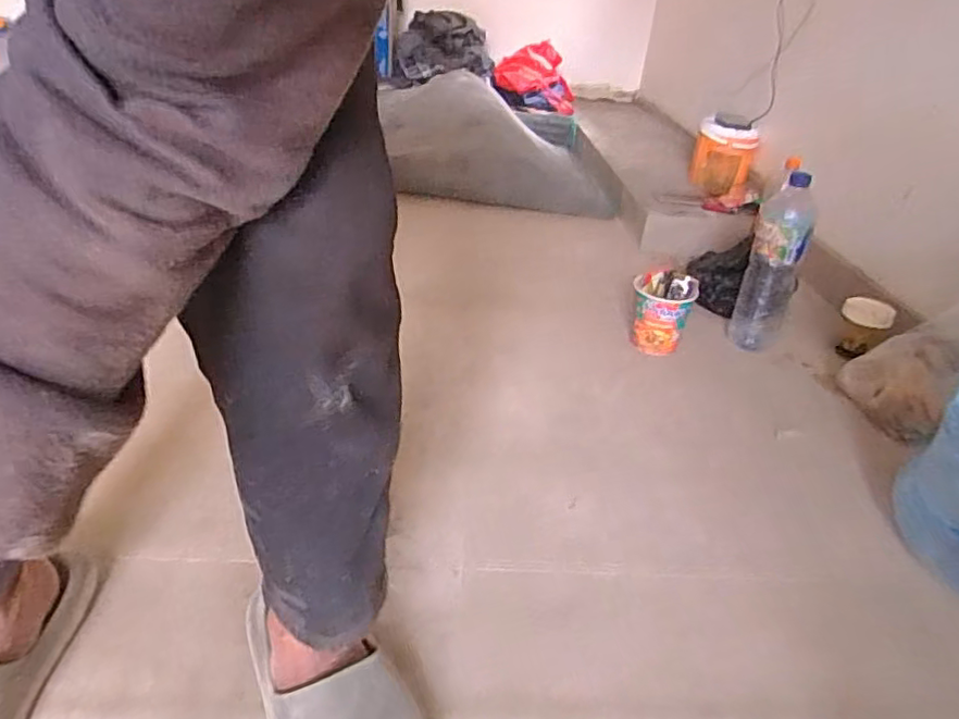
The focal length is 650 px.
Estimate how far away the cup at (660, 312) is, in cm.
112.6
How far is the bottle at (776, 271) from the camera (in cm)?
111.9
